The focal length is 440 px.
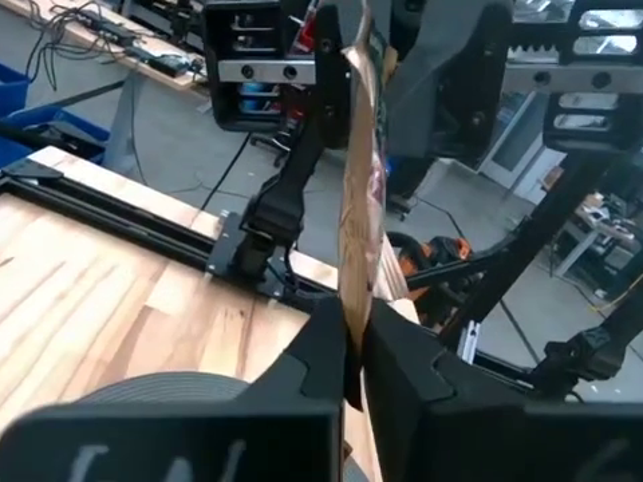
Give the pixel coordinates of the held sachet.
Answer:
(355, 159)

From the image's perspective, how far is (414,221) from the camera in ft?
13.46

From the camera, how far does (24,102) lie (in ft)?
8.19

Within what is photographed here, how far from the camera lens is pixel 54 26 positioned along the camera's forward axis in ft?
5.35

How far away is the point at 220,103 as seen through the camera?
0.21 meters

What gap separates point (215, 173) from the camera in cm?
317.4

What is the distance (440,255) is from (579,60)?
2.13 meters

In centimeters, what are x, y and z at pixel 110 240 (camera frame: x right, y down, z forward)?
(-31.1, -0.1, 63.2)

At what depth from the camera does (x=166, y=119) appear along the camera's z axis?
11.745ft

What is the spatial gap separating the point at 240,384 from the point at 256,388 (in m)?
0.48

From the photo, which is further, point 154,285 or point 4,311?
point 154,285

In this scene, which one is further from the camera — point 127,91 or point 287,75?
point 127,91

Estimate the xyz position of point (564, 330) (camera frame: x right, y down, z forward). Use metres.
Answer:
(2.042, 0.749, 3.649)

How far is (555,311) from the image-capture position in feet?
13.01

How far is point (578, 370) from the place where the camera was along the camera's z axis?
77.0 cm

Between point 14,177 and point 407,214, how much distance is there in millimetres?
3783

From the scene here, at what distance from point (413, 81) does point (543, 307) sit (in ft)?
14.01

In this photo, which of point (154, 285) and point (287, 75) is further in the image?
point (154, 285)
